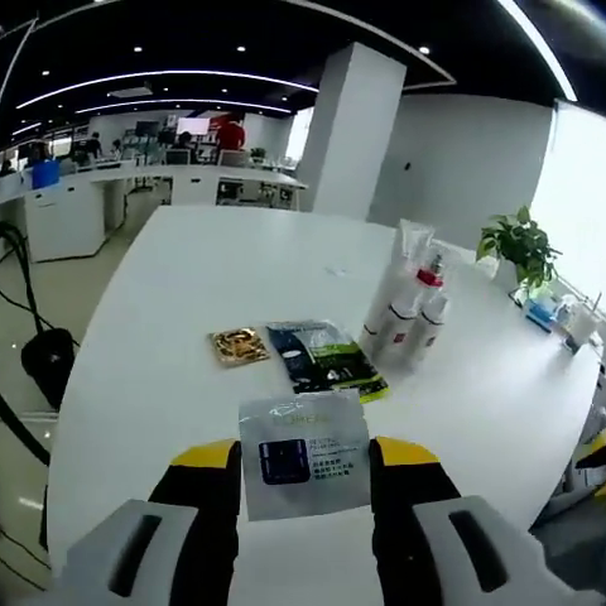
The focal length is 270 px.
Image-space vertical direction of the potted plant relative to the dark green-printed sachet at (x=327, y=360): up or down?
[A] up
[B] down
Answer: A
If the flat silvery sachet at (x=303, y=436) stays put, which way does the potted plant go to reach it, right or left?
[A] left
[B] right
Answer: A
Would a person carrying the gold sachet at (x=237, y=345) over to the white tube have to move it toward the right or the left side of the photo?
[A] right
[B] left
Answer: A
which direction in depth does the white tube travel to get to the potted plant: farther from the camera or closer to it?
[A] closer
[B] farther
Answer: B
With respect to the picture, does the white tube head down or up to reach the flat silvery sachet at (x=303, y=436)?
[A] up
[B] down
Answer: B
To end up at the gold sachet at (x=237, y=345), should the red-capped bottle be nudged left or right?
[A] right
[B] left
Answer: B
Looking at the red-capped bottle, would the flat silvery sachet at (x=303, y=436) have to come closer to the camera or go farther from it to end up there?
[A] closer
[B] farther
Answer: B
